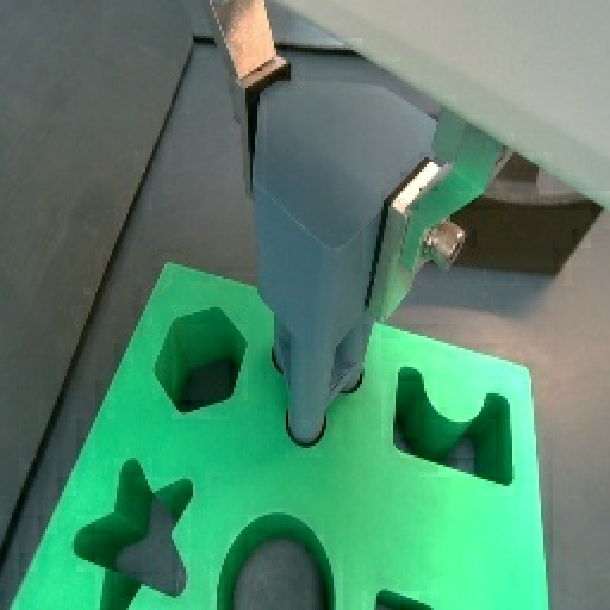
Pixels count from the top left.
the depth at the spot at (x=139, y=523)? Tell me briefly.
20.0 centimeters from the camera.
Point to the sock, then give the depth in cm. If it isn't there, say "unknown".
unknown
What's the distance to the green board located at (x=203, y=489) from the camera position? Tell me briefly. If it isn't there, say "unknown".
18.1 centimeters or so.
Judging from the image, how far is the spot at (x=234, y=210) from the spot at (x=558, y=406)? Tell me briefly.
Close to 27.2 centimeters.
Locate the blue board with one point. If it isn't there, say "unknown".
unknown
